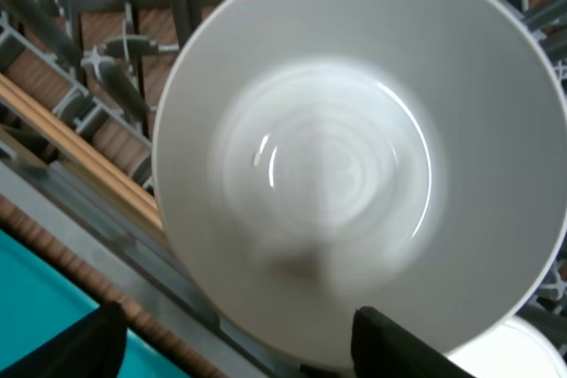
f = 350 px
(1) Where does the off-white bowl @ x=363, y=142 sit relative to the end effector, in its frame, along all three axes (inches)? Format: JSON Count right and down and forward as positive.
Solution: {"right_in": 2.0, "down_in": -1.1, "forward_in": 2.6}
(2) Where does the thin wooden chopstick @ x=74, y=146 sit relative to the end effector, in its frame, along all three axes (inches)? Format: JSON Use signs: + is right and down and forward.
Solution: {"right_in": -3.7, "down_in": -0.4, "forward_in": 4.8}
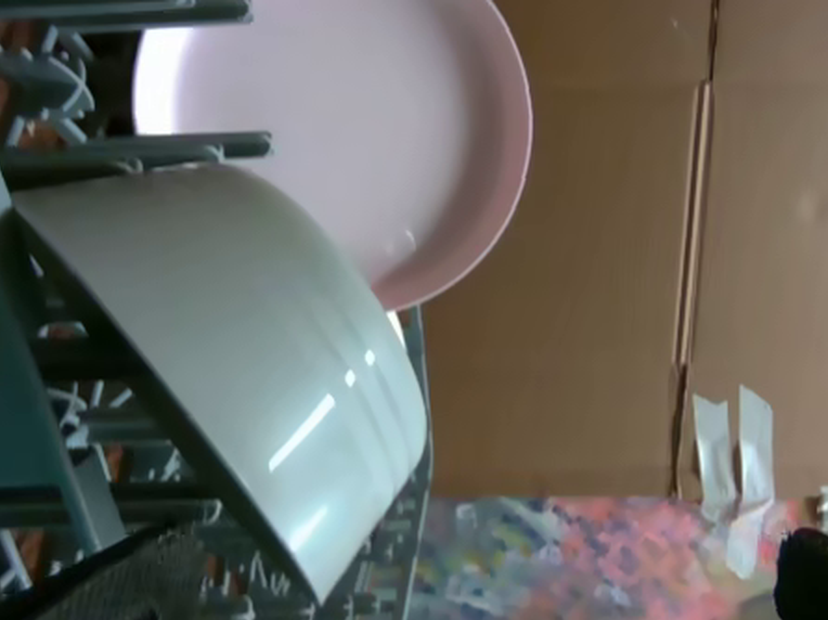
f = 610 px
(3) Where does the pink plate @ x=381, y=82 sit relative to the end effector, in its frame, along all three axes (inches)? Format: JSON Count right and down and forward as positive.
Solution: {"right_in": -2.2, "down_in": -2.1, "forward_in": 10.1}
